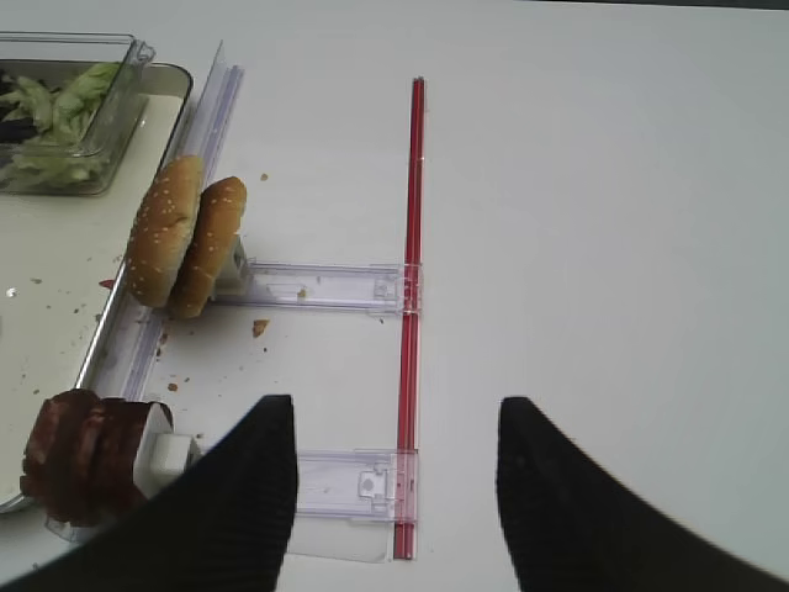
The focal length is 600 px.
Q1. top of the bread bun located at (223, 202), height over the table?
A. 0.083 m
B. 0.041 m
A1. A.

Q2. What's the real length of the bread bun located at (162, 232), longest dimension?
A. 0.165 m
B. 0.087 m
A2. B.

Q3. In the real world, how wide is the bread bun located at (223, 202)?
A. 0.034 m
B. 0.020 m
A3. B.

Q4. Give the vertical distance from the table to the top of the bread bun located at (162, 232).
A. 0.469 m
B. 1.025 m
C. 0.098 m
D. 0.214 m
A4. C.

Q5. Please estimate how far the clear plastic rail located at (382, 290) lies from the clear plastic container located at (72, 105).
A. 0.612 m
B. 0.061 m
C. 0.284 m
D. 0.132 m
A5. C.

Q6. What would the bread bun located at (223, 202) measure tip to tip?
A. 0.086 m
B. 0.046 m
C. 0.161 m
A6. A.

